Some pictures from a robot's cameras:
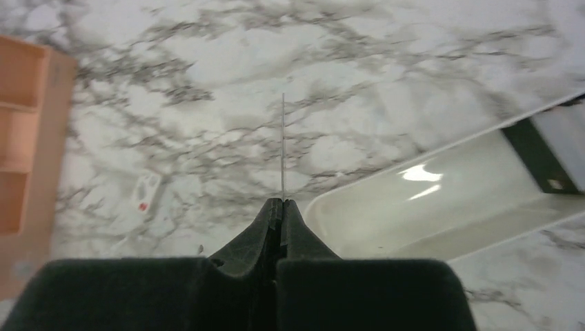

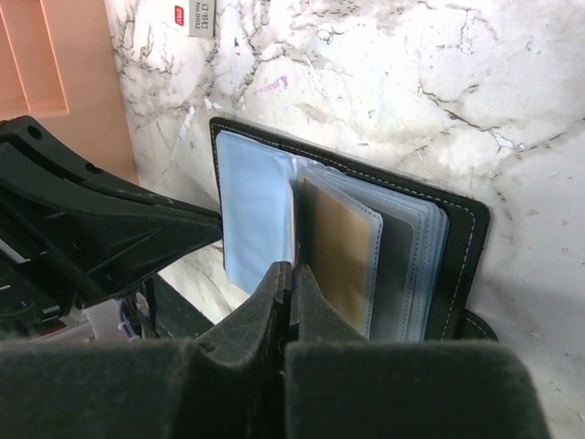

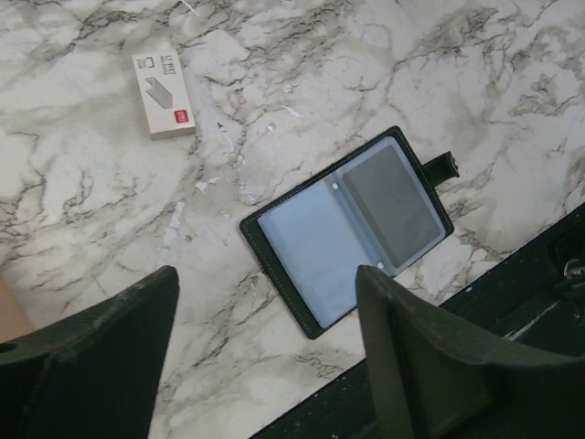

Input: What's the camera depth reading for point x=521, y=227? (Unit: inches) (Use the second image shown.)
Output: around 4.7in
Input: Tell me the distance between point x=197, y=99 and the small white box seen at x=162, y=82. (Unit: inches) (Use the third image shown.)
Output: around 1.1in
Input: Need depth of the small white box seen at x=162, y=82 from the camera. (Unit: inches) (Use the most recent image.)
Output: around 10.3in
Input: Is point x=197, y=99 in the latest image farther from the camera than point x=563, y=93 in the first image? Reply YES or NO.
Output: NO
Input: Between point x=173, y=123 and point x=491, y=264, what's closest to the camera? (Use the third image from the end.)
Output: point x=491, y=264
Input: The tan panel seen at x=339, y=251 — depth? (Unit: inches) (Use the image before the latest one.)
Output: around 6.9in
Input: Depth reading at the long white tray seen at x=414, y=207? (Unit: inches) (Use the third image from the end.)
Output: around 13.7in
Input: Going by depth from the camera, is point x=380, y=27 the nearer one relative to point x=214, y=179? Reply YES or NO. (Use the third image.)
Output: NO
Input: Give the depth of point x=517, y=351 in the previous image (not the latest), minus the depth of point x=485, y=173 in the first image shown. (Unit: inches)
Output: -8.1in
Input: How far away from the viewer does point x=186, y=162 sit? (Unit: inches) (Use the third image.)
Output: around 11.0in
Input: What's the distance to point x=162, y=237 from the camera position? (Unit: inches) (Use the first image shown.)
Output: around 15.5in
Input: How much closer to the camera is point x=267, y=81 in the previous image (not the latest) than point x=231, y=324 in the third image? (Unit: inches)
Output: 3.6in
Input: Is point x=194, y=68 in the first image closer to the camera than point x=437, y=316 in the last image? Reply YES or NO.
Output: NO
